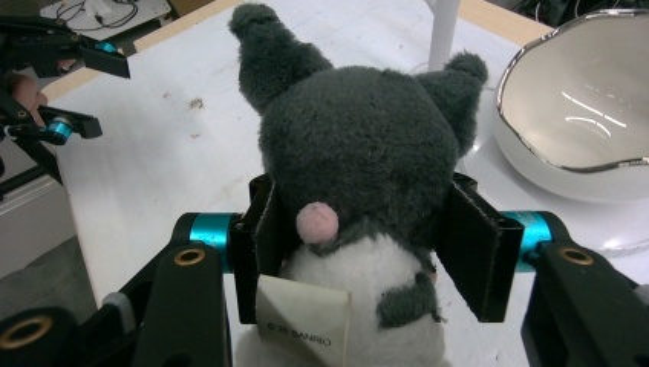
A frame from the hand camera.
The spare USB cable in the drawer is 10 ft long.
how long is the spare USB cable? The spare USB cable is 10 ft long.
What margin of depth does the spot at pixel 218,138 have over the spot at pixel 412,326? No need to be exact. 0.29 m.
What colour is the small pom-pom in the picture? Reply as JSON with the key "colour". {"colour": "pink"}
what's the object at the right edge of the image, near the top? A white bowl with a wavy rim
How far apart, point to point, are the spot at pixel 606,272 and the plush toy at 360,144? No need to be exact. 0.05 m.
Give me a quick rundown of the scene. Two black gripper jaws with bright blue parts are on either side of a dark grey and white plush, over a white table. A glossy pale bowl sits off to the right, and another black gripper is visible at the upper left. There are some cables in the background.
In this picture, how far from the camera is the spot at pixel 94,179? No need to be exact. 0.36 m.
